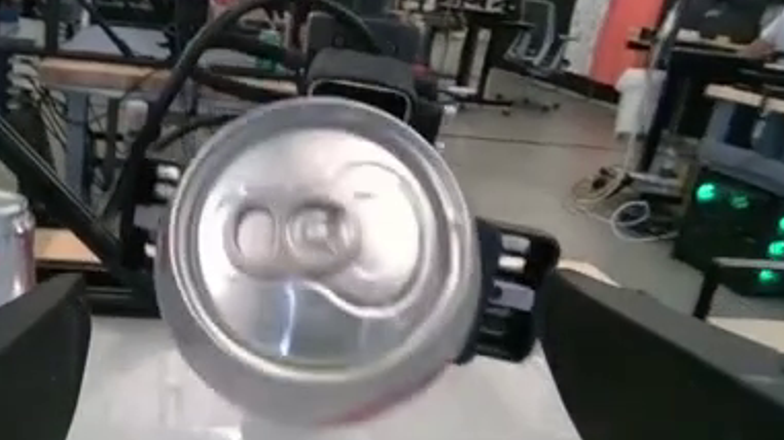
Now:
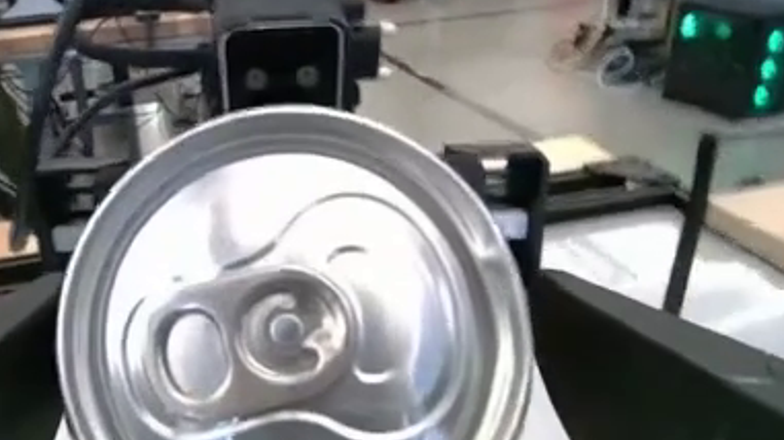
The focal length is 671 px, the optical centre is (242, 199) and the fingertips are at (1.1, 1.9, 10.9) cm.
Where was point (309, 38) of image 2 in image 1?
[382, 99]
